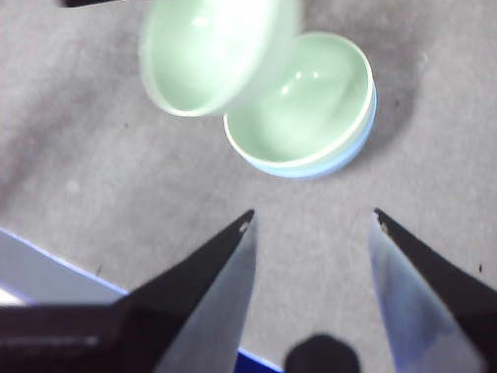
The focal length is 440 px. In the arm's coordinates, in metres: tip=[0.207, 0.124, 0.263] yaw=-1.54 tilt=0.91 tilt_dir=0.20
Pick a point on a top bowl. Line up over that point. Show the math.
Top bowl: at (216, 47)
Where the gripper would land: (380, 325)
Offset right in the image ~ -0.106 m
Offset up in the image ~ 0.189 m
Image right, in the arm's axes = (cos(yaw), sin(yaw)) = (cos(-1.54), sin(-1.54)) = (0.031, -1.000)
Image up, in the arm's axes = (-sin(yaw), cos(yaw)) = (1.000, 0.031)
Move = offset right * image right + offset up * image up = -0.106 * (0.031, -1.000) + 0.189 * (1.000, 0.031) = (0.186, 0.112) m
New position = tip + move = (0.207, 0.124) + (0.186, 0.112) = (0.393, 0.236) m
Length of the move = sqrt(0.186**2 + 0.112**2) = 0.217 m
Already lined up (within 0.02 m)? 0.217 >= 0.02, so no
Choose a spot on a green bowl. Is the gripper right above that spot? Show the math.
Green bowl: at (314, 112)
Where the gripper would land: (380, 325)
Offset right in the image ~ -0.052 m
Offset up in the image ~ 0.195 m
Image right, in the arm's axes = (cos(yaw), sin(yaw)) = (cos(-1.54), sin(-1.54)) = (0.031, -1.000)
Image up, in the arm's axes = (-sin(yaw), cos(yaw)) = (1.000, 0.031)
Move = offset right * image right + offset up * image up = -0.052 * (0.031, -1.000) + 0.195 * (1.000, 0.031) = (0.193, 0.058) m
New position = tip + move = (0.207, 0.124) + (0.193, 0.058) = (0.400, 0.182) m
Length of the move = sqrt(0.193**2 + 0.058**2) = 0.202 m
Lined up (within 0.02 m)? 0.202 >= 0.02, so no
